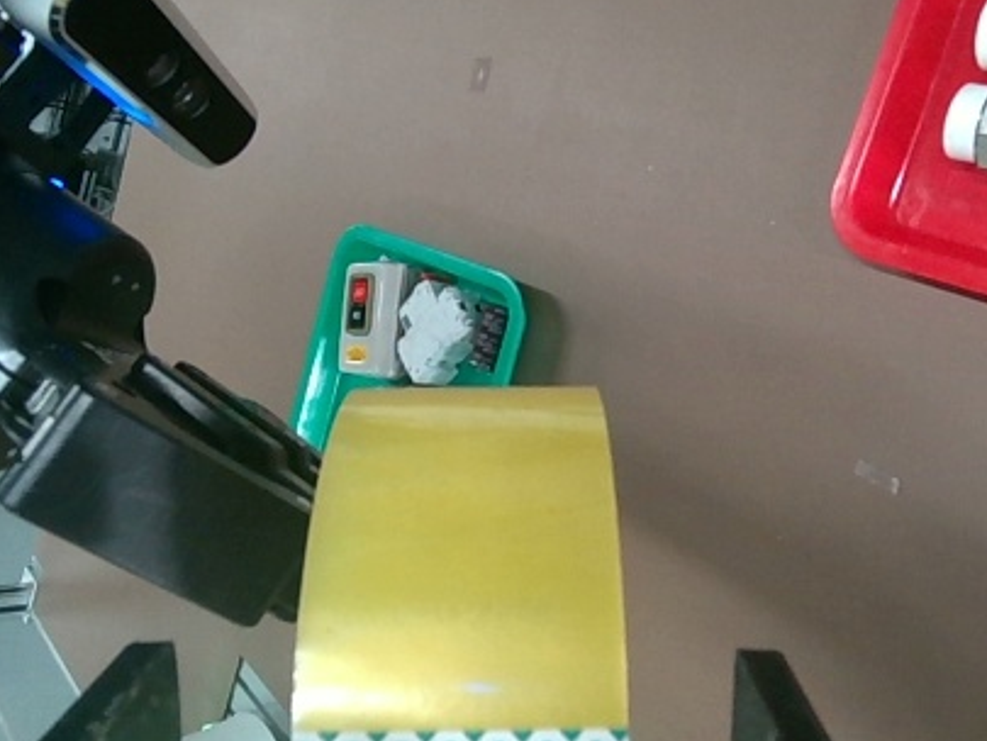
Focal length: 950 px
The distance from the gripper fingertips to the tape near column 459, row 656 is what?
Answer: 0.3 centimetres
